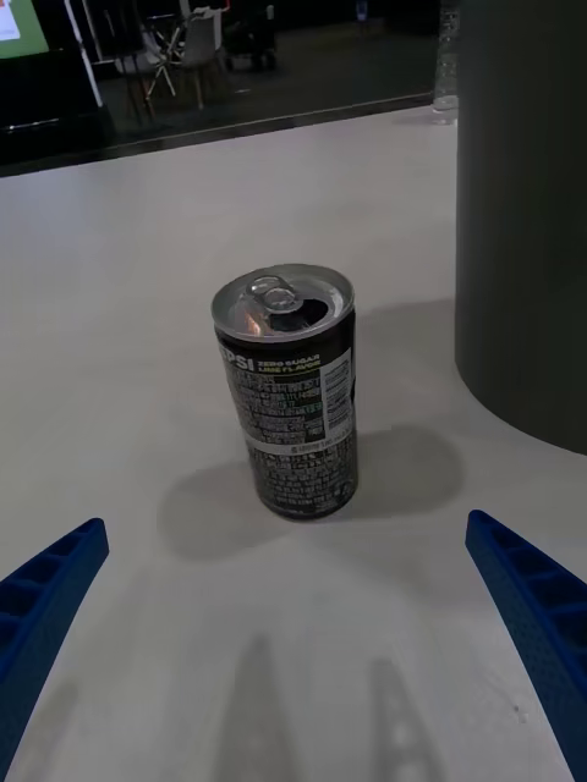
[request] Quick one: is the can under 4 in wide? True or false?
[reply] true
[request] Next: overall length of the can. Measure in inches. Leave out the unit.
[reply] 4.5
[request] Depth reading at the can, in inches? Leave out the unit.
[reply] 6.8
